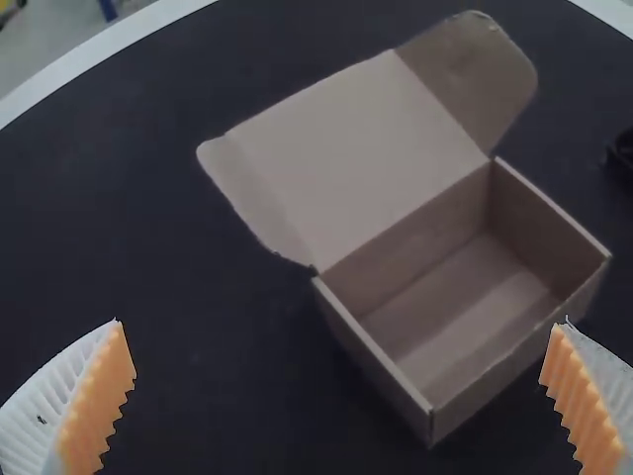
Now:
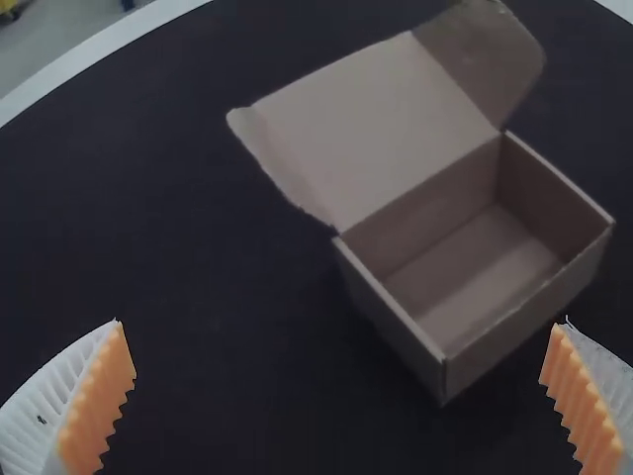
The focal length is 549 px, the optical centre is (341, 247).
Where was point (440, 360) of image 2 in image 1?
[427, 411]
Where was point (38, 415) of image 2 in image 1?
on the gripper
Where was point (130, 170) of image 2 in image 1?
[106, 194]
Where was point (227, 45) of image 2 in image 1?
[207, 60]
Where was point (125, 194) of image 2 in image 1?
[101, 219]
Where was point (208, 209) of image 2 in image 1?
[185, 237]
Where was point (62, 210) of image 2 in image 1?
[39, 235]
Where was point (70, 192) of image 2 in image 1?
[47, 216]
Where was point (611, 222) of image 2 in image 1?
[608, 255]
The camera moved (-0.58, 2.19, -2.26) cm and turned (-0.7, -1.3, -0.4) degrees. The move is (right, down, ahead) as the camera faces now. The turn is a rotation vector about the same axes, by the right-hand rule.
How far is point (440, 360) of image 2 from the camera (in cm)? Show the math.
Match in image 1: (427, 411)
Lens distortion: too large to triangulate
Estimated depth ≈ 32.3 cm
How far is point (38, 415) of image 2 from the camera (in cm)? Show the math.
Match in image 1: it moves with the camera, so can't triangulate
Estimated depth ≈ 9.4 cm
